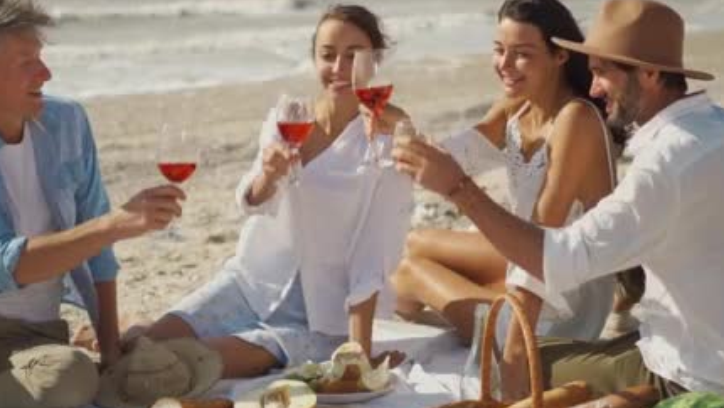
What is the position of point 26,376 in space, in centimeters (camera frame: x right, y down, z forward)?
(-149, 76, 496)

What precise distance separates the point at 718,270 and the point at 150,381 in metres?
2.52

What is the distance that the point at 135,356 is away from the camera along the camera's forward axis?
5158 millimetres

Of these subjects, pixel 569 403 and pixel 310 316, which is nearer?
pixel 569 403

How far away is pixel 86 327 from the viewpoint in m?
5.97

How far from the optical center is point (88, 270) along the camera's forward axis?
558 centimetres

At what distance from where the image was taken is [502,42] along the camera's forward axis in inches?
204

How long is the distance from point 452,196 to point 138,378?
74.5 inches

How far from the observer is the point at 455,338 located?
20.1 ft

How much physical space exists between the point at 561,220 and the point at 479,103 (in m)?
9.07

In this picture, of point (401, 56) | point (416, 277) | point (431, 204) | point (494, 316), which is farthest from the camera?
point (401, 56)

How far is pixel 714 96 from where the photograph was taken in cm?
1427

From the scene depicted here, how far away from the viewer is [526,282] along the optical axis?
15.1 ft

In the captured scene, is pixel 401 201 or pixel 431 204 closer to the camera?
pixel 401 201

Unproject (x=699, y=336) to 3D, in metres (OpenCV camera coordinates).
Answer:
(1.30, 0.51, 4.37)

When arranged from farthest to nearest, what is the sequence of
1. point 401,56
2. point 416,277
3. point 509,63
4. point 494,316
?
point 401,56
point 416,277
point 509,63
point 494,316

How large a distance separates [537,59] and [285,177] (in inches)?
51.0

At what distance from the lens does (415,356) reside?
19.4 ft

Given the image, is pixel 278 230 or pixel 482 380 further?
pixel 278 230

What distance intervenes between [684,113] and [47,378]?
9.49 feet

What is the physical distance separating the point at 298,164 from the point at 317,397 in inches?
42.3

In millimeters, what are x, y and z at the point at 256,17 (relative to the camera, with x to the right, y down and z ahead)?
(-2634, -4656, 28045)

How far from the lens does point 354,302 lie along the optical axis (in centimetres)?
559
